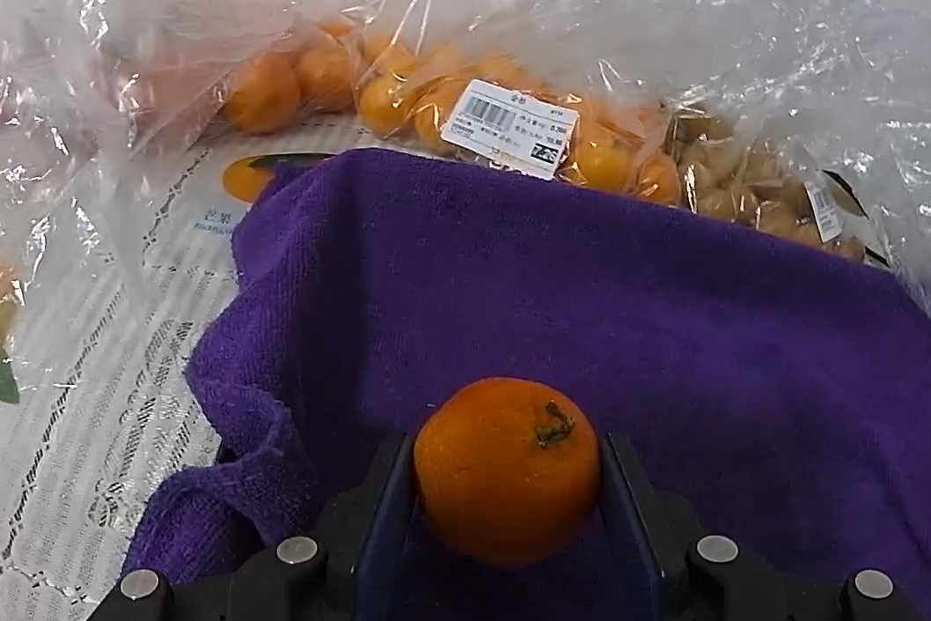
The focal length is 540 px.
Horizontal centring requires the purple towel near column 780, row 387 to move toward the left.
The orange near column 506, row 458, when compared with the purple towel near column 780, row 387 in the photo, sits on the left.
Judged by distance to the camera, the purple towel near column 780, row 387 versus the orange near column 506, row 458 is farther.
